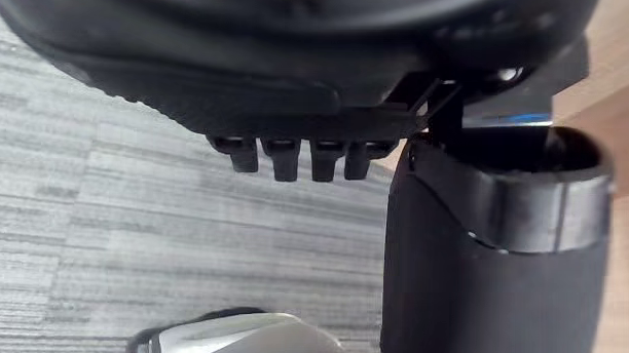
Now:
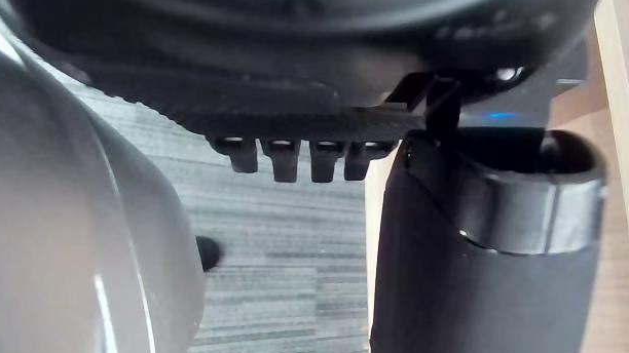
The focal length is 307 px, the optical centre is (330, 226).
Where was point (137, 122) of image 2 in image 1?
[200, 186]
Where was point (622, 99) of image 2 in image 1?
out of view
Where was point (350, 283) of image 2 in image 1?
out of view
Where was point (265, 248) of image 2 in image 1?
[319, 319]
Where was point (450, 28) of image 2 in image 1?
on the gripper
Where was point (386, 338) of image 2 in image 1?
on the gripper
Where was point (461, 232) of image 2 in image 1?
on the gripper
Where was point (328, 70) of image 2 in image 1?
on the gripper
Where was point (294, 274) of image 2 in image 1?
[348, 349]
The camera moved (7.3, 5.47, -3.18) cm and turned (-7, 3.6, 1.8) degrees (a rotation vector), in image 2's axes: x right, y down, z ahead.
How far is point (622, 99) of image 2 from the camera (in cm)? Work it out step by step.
Same point in image 1: out of view, so can't triangulate
Estimated depth ≈ 28.1 cm
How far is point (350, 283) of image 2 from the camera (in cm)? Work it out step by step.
Same point in image 1: out of view, so can't triangulate
Estimated depth ≈ 64.5 cm
